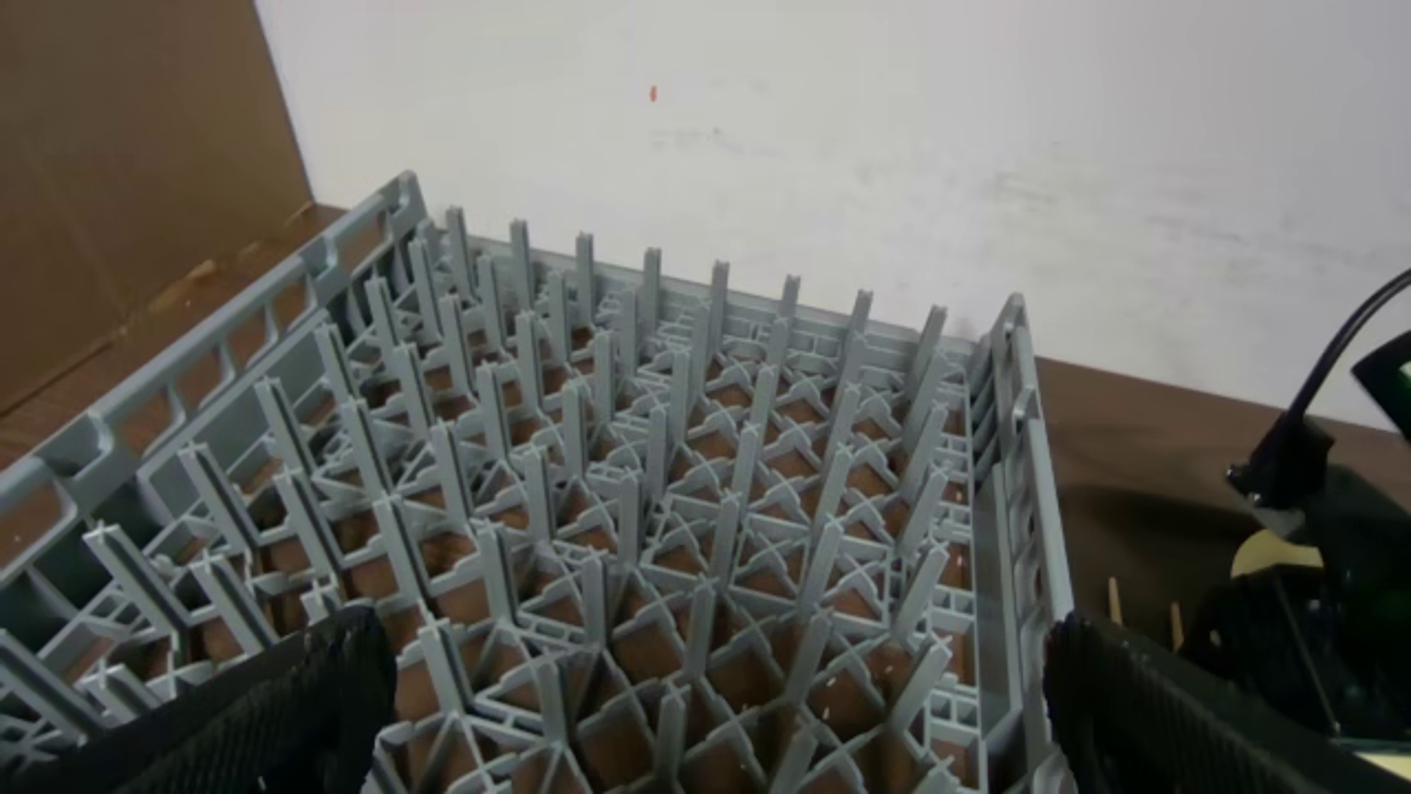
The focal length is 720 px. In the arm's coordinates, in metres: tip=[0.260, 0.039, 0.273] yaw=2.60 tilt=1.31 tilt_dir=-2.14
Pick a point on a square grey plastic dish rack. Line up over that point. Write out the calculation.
Square grey plastic dish rack: at (673, 497)
Going straight down, the gripper lands: below the picture
Offset right in the picture ≈ 0.004 m
Offset up in the picture ≈ 0.250 m
Picture right, in the arm's axes = (cos(yaw), sin(yaw)) = (cos(2.60), sin(2.60)) = (-0.857, 0.516)
Picture up, in the arm's axes = (-sin(yaw), cos(yaw)) = (-0.516, -0.857)
Move = offset right · picture right + offset up · picture up = 0.004 · (-0.857, 0.516) + 0.250 · (-0.516, -0.857) = (-0.132, -0.212) m
New position = tip + move = (0.260, 0.039) + (-0.132, -0.212) = (0.128, -0.173) m
Distance to move = √((-0.132)² + (-0.212)²) = 0.250 m
Lined up before moving (within 0.02 m)? 0.250 ≥ 0.02, so no
